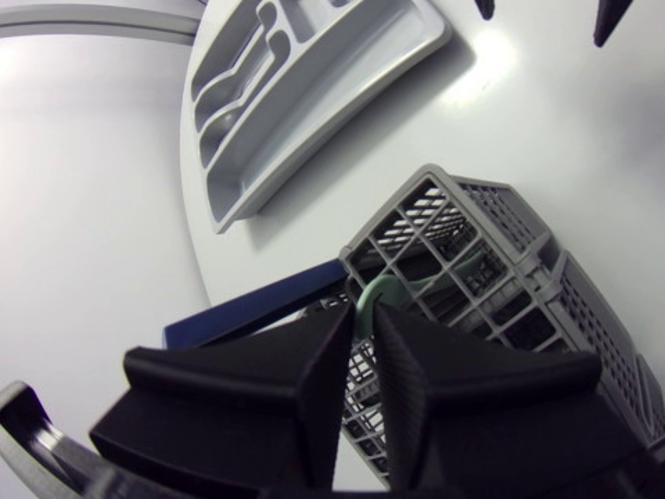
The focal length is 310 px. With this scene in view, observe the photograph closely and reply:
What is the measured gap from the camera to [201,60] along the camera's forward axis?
40.6 cm

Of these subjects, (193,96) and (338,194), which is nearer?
(338,194)

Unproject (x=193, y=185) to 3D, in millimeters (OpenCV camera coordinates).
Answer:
(-292, -128, 599)

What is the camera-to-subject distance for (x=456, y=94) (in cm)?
20.5

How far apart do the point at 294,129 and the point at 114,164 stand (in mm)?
543

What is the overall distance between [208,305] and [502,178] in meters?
0.61

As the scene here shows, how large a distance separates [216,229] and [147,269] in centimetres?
30.4

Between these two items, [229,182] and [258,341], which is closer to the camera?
[258,341]

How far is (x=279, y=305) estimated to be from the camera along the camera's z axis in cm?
11.7

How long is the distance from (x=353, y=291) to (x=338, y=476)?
43.4cm

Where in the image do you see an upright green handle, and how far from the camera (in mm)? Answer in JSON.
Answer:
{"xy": [381, 289], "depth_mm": 114}

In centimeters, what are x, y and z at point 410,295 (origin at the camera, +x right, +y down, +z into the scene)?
(3.1, 1.9, 12.4)

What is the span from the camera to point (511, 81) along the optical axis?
17.2cm

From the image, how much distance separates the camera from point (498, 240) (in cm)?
9.4

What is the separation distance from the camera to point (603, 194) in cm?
14.3

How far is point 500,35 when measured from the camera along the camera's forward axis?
0.548 feet

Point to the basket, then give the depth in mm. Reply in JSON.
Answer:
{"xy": [559, 322], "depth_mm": 82}

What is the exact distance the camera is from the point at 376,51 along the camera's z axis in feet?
0.81
